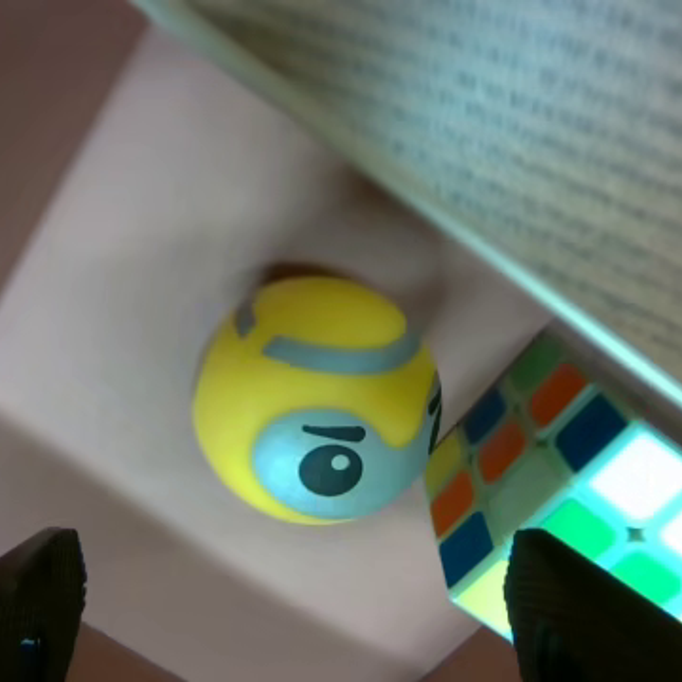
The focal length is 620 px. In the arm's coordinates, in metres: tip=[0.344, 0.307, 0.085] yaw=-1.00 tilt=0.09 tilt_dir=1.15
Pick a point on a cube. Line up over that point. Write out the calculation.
Cube: pixel (552, 461)
Where the gripper would land: (292, 457)
Gap right in the image ≈ 0.056 m
Gap up in the image ≈ -0.005 m
Image right, in the arm's axes = (cos(yaw), sin(yaw)) = (cos(-1.00), sin(-1.00)) = (0.540, -0.841)
Image up, in the arm's axes = (-sin(yaw), cos(yaw)) = (0.841, 0.540)
Move = gap right * image right + gap up * image up = 0.056 * (0.540, -0.841) + (-0.005) * (0.841, 0.540) = (0.026, -0.050) m
New position = tip + move = (0.344, 0.307) + (0.026, -0.050) = (0.370, 0.257) m
Length of the move = sqrt(0.026^2 + (-0.050)^2) = 0.056 m
Lined up to begin with (within 0.02 m)? 0.056 >= 0.02, so no
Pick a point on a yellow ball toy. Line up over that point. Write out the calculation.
Yellow ball toy: pixel (317, 398)
Where the gripper would land: (292, 457)
Gap right in the image ≈ 0.005 m
Gap up in the image ≈ 0.011 m
Image right, in the arm's axes = (cos(yaw), sin(yaw)) = (cos(-1.00), sin(-1.00)) = (0.540, -0.841)
Image up, in the arm's axes = (-sin(yaw), cos(yaw)) = (0.841, 0.540)
Move = gap right * image right + gap up * image up = 0.005 * (0.540, -0.841) + 0.011 * (0.841, 0.540) = (0.012, 0.002) m
New position = tip + move = (0.344, 0.307) + (0.012, 0.002) = (0.356, 0.309) m
Length of the move = sqrt(0.012^2 + 0.002^2) = 0.012 m
Lined up to begin with (within 0.02 m)? 0.012 < 0.02, so yes
